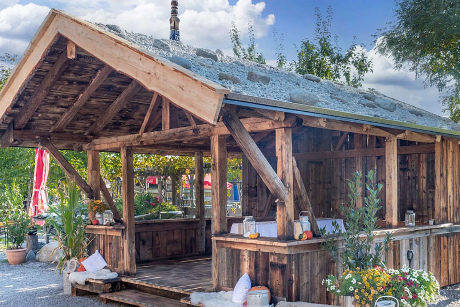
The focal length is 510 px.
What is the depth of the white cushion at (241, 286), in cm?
553.9
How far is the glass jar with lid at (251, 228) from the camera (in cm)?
591.8
